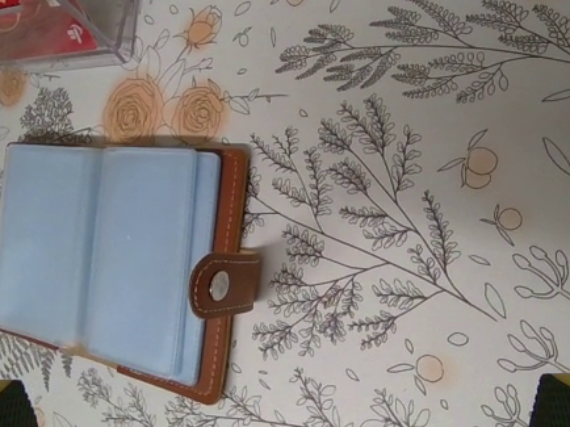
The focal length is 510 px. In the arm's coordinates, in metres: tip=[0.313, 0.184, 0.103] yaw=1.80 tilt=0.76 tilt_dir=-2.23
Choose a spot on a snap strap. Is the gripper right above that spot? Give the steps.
Snap strap: pixel (226, 283)
Spot straight below the gripper: (422, 340)
Gap right in the image: about -0.061 m
Gap up in the image: about 0.019 m
Image right, in the arm's axes = (cos(yaw), sin(yaw)) = (cos(1.80), sin(1.80)) = (-0.227, 0.974)
Image up, in the arm's axes = (-sin(yaw), cos(yaw)) = (-0.974, -0.227)
Move = gap right * image right + gap up * image up = -0.061 * (-0.227, 0.974) + 0.019 * (-0.974, -0.227) = (-0.005, -0.064) m
Goal = tip + move = (0.313, 0.184) + (-0.005, -0.064) = (0.308, 0.120) m
Length of the move = sqrt((-0.005)^2 + (-0.064)^2) = 0.064 m
Lined up (within 0.02 m)? 0.064 >= 0.02, so no
